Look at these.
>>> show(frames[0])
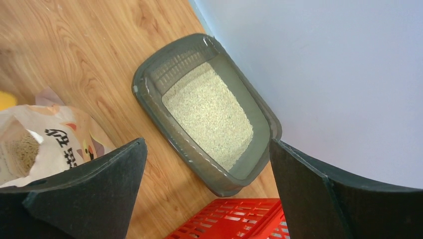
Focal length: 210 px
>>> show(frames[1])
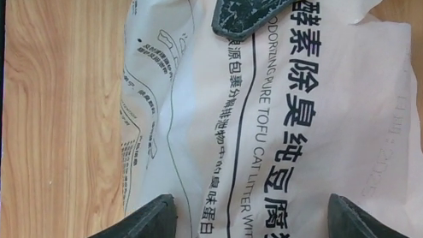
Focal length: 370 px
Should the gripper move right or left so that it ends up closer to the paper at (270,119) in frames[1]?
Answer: right
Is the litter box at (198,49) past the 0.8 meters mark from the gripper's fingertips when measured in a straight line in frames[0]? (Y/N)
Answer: N
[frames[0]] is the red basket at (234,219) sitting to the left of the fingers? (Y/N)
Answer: N
